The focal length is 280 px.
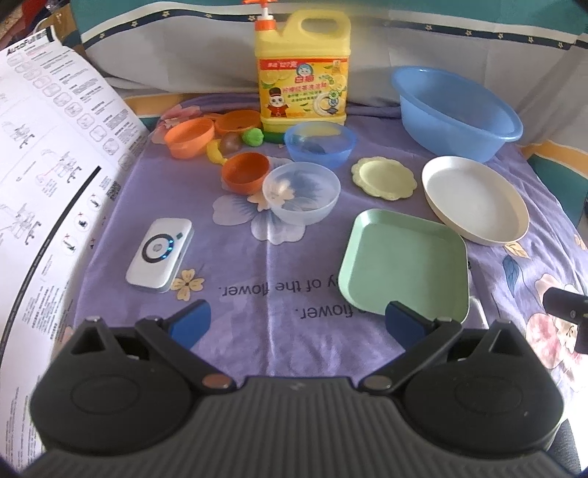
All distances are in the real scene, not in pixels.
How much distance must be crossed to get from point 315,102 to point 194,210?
25.7cm

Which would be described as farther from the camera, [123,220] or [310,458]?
[123,220]

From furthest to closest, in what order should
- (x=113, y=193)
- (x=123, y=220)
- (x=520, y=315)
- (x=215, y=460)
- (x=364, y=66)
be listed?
(x=364, y=66)
(x=113, y=193)
(x=123, y=220)
(x=520, y=315)
(x=215, y=460)

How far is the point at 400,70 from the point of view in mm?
440

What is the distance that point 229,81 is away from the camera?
1.550ft

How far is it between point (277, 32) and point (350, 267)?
13.93 inches

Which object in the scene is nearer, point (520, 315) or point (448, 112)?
point (520, 315)

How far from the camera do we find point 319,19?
0.328 m

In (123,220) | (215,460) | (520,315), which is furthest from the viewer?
(123,220)

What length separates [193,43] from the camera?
42.0 centimetres

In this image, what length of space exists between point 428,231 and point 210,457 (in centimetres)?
33.2

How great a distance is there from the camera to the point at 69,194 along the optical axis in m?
0.329

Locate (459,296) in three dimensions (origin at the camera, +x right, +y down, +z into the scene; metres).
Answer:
(0.176, 0.066, 0.250)

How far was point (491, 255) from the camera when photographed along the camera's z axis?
0.279m

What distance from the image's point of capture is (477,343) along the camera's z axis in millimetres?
75

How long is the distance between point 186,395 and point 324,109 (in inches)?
17.70

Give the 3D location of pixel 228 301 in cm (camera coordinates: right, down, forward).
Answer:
(-6.8, 6.7, 26.4)

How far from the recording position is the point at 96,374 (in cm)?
5.0

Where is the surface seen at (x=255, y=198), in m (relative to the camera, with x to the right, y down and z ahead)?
(-0.053, -0.049, 0.361)

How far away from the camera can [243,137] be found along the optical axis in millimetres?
442

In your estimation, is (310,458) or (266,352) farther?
(266,352)

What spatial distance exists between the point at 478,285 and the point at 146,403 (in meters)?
0.321

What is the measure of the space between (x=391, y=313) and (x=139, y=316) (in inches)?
10.04
